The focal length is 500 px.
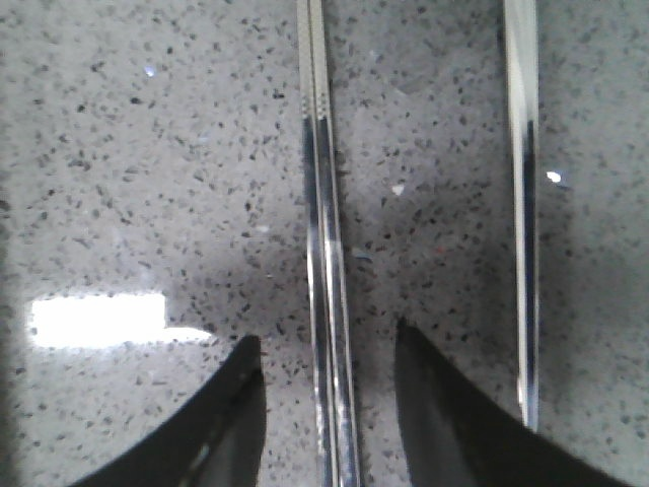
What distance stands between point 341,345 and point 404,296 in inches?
0.94

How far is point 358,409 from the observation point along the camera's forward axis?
0.153 meters

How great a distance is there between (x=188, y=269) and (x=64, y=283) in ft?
0.120

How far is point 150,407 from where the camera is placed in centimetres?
15.2

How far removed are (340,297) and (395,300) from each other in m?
0.017

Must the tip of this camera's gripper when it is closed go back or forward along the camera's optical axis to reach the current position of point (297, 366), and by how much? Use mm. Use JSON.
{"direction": "forward", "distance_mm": 35}

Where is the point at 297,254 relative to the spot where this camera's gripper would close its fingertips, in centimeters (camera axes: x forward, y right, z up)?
(3.2, -1.0, 2.5)

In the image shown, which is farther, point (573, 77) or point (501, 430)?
point (573, 77)

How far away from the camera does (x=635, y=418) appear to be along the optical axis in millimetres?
155

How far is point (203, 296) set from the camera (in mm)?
149

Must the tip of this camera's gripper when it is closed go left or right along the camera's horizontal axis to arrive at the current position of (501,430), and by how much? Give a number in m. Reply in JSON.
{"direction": "right", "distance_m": 0.023}

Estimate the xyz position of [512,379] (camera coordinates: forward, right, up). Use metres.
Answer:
(0.153, 0.058, -0.045)

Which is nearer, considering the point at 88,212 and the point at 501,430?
the point at 501,430

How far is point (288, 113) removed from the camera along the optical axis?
145mm

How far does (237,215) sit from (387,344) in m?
0.060

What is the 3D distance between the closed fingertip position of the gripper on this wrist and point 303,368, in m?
0.037

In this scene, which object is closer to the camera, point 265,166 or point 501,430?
point 501,430

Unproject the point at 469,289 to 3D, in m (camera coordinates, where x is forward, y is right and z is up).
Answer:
(0.150, 0.044, -0.017)

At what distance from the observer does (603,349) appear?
0.153m

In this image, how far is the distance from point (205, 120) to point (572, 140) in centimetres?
10.7

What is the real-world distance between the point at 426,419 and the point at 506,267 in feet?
0.254

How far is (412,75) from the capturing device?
0.144 meters

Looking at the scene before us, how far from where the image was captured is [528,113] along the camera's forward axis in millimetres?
143

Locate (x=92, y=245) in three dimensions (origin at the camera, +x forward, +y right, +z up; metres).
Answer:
(0.148, -0.067, -0.004)

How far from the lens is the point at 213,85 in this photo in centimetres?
14.4
